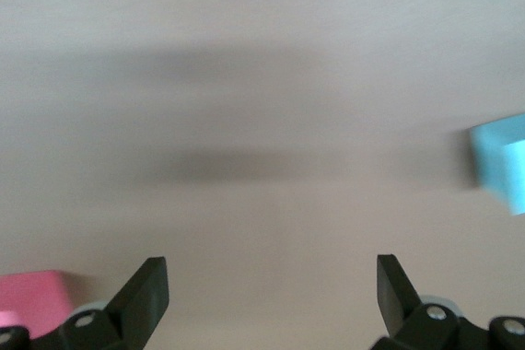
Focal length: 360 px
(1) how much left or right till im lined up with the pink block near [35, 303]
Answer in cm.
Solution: Looks like 25.7 centimetres to the left.
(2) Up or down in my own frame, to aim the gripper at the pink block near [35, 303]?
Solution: It's down.
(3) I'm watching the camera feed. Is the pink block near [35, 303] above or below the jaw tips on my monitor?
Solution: The pink block near [35, 303] appears below the jaw tips in the image.
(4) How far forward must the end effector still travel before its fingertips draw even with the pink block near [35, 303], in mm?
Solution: The pink block near [35, 303] is 188 millimetres ahead.
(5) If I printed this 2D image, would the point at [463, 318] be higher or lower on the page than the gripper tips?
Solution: The point at [463, 318] is lower in the 2D image.
